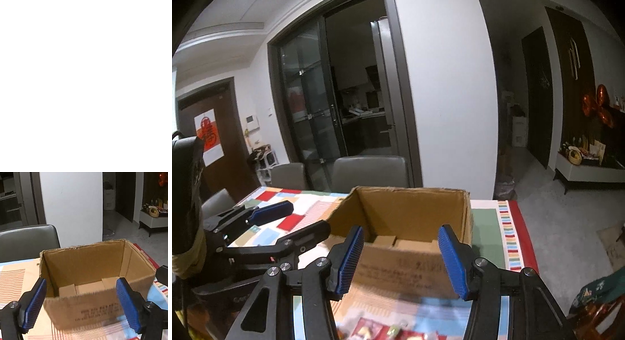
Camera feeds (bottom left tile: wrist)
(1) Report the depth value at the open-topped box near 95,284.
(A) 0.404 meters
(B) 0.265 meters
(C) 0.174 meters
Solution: (A)
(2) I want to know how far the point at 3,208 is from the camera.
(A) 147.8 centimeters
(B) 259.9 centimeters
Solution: (B)
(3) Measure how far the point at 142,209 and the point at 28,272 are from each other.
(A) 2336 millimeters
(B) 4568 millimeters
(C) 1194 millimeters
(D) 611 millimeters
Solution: (A)
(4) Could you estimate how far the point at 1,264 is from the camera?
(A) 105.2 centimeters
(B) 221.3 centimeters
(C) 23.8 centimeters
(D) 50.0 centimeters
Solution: (D)
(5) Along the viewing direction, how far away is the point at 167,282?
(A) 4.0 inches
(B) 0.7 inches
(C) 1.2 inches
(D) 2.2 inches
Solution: (A)
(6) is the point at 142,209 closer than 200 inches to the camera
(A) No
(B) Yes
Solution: (B)
